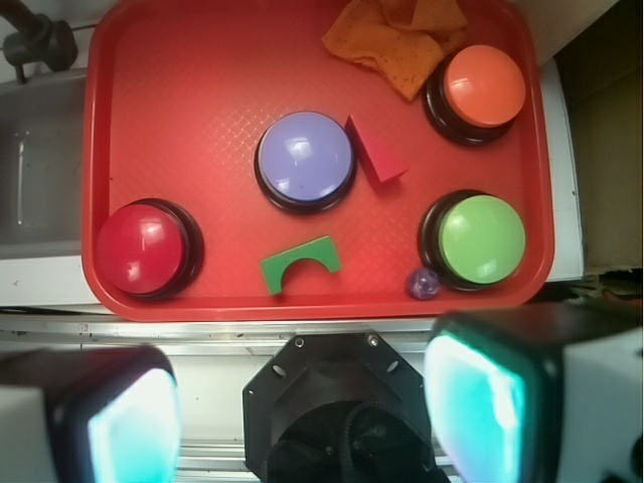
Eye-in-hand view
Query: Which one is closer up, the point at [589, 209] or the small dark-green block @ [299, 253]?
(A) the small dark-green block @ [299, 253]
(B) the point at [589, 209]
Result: (A) the small dark-green block @ [299, 253]
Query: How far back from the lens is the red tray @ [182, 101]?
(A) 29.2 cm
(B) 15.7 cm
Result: (A) 29.2 cm
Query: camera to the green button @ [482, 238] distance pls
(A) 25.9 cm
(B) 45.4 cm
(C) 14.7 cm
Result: (A) 25.9 cm
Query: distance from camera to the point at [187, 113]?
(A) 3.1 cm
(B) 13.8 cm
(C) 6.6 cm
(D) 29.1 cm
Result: (D) 29.1 cm
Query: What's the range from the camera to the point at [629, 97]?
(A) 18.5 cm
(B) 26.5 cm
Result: (B) 26.5 cm
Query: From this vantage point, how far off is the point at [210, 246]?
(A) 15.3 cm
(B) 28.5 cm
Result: (B) 28.5 cm
